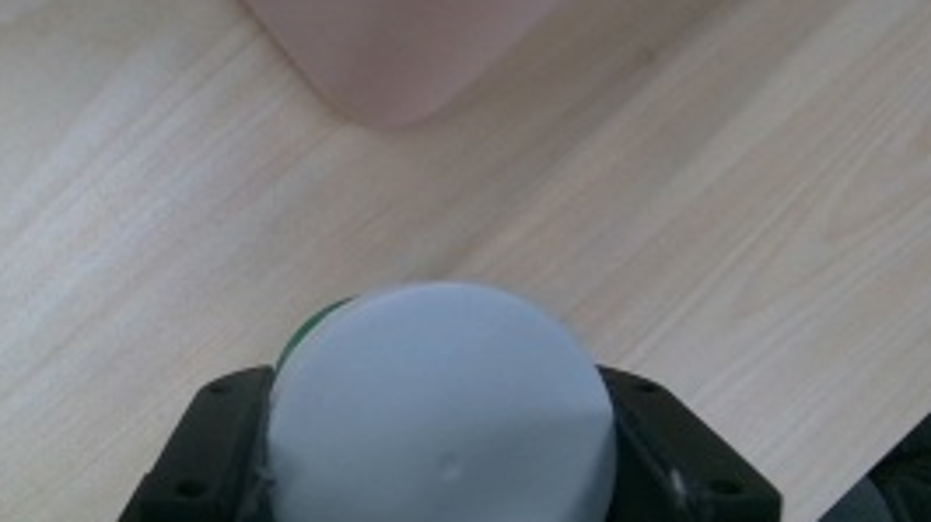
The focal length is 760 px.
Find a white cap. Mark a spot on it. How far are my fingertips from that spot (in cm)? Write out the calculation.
Where the fingertips would meet: at (418, 429), depth ≈ 11.4 cm
White cap: at (442, 436), depth ≈ 8.4 cm
Ahead = object depth - fingertip depth = 8.4 - 11.4 = -3.0 cm
Right of the fingertips ≈ 0.0 cm
Down from the fingertips ≈ -0.1 cm
Distance = sqrt(ahead^2 + right^2 + down^2) = sqrt((-3.0)^2 + 0.0^2 + (-0.1)^2) = 3.0 cm
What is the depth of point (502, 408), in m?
0.09
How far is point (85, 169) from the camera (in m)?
0.20
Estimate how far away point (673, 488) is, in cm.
7.5
